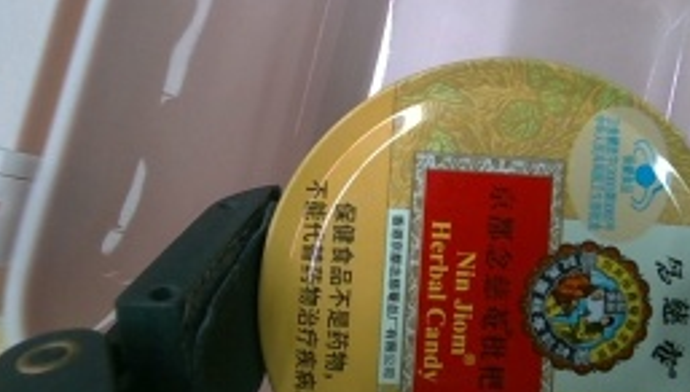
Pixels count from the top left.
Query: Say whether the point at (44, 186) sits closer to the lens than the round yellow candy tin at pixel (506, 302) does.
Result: No
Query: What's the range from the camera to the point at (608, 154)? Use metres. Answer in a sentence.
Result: In this image, the depth of the point at (608, 154) is roughly 0.073 m.
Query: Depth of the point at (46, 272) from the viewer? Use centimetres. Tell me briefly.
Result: The point at (46, 272) sits 11.1 cm from the camera.
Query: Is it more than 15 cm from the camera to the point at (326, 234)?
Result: No
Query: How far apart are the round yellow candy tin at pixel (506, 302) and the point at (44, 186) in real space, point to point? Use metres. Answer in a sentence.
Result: Measured in 3D, the distance from the round yellow candy tin at pixel (506, 302) to the point at (44, 186) is 0.079 m.
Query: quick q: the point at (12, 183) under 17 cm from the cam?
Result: Yes
